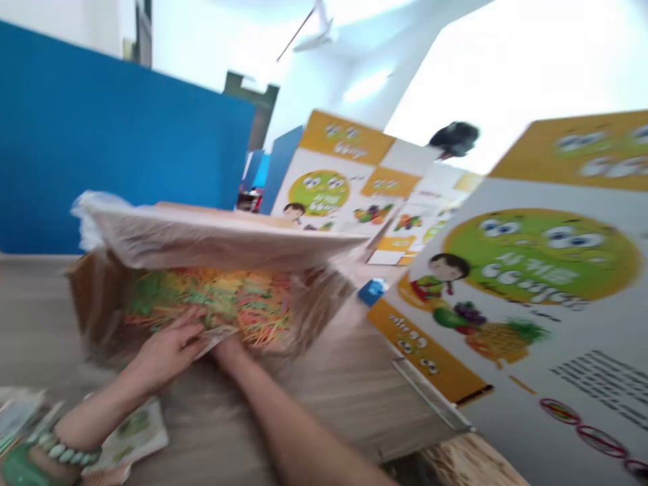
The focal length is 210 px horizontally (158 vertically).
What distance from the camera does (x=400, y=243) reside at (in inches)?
44.83

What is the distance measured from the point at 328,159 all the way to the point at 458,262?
0.437 meters

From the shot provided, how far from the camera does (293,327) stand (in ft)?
1.394

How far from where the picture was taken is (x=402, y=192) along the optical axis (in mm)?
823

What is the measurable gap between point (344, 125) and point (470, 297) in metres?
0.561

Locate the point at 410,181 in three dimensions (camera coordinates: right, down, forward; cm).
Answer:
(26.7, -26.6, 81.8)

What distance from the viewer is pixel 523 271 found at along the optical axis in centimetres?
42.2

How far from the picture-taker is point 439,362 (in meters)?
0.497

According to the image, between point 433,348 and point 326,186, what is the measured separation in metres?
0.574

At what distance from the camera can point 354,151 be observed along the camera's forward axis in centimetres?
62.8

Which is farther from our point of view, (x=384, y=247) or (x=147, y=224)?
(x=384, y=247)

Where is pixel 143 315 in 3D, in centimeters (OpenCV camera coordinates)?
(-36.1, 19.9, 34.2)

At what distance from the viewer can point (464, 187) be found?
1073 millimetres

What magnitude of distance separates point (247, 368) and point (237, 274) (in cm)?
26.0

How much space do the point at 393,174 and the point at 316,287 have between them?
558 mm

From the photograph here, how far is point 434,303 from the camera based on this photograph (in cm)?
51.1

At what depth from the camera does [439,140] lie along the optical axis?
1309 millimetres

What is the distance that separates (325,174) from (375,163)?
15.4 centimetres

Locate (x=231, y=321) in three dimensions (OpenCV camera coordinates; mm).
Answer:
(-165, 190, 348)
